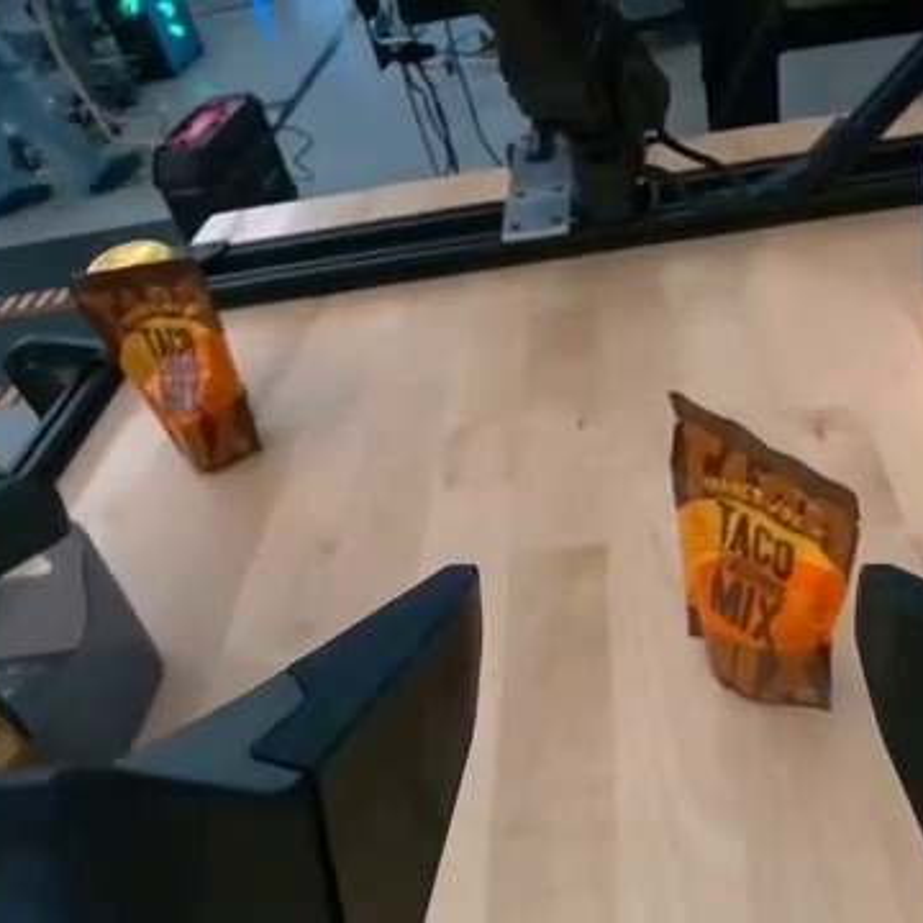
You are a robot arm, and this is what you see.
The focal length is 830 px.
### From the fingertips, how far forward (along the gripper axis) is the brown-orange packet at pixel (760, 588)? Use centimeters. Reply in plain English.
Something like 16.9 cm.

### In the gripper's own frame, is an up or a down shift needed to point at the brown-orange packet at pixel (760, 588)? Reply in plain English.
The gripper should go down.

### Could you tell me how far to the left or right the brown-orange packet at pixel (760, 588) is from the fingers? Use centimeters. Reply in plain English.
Looks like 5.1 cm to the right.

